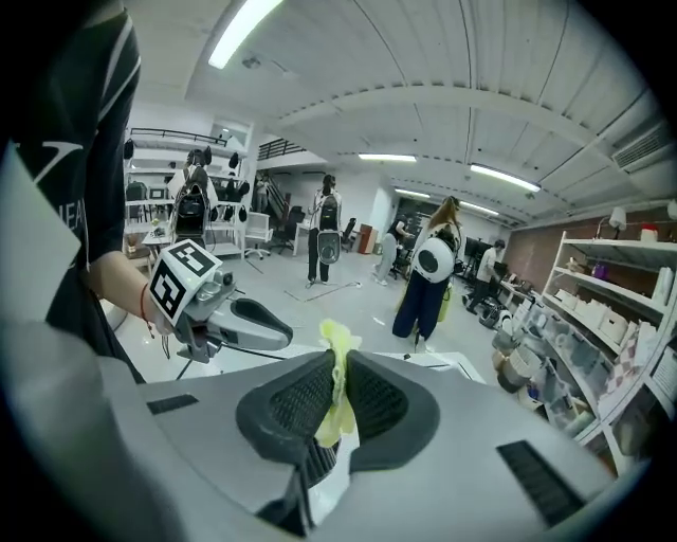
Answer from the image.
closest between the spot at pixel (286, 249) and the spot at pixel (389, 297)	the spot at pixel (389, 297)
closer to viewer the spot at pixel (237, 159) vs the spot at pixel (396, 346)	the spot at pixel (396, 346)
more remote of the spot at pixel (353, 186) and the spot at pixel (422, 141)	the spot at pixel (353, 186)
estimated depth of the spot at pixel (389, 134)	2.41 m
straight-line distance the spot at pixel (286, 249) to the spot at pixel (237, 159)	2.35 m
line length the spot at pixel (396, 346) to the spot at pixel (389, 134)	3.54 m
